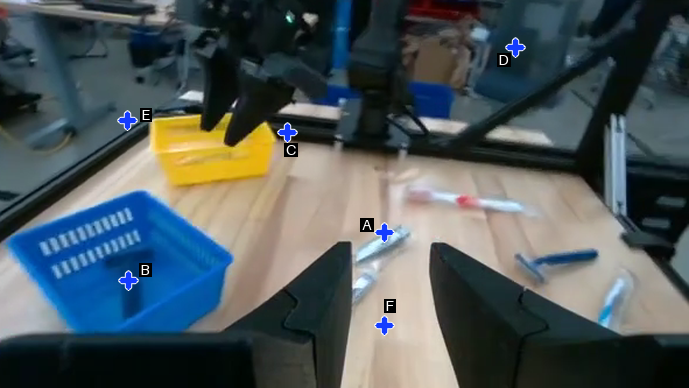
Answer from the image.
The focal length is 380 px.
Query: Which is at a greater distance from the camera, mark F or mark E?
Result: mark E
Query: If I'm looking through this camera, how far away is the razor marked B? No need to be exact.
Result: about 0.35 m
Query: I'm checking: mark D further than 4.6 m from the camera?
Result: no
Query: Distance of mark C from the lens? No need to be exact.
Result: about 0.65 m
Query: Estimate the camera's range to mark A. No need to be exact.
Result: about 0.44 m
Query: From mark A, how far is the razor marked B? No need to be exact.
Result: about 0.26 m
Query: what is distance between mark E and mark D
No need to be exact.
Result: about 2.80 m
